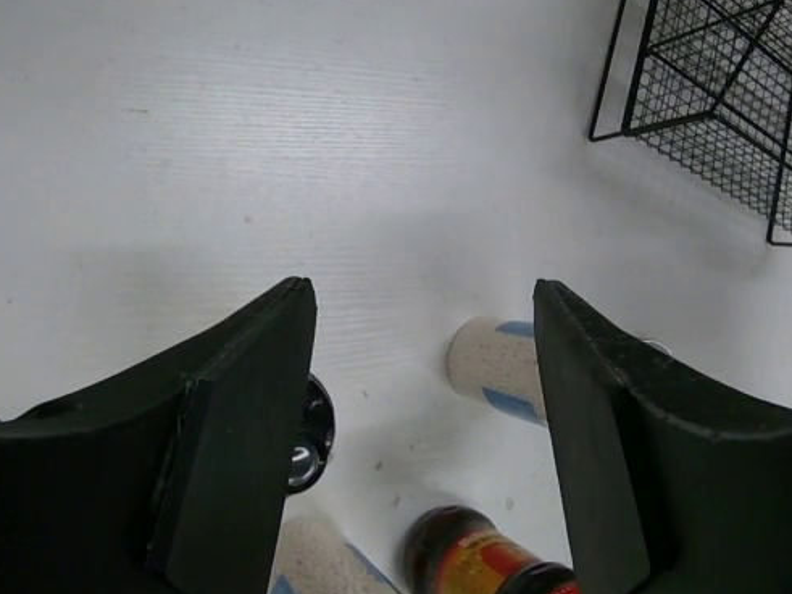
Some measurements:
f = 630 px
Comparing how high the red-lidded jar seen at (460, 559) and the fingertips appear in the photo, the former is lower.
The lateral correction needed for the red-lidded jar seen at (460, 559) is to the right.
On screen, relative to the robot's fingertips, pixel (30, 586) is lower.
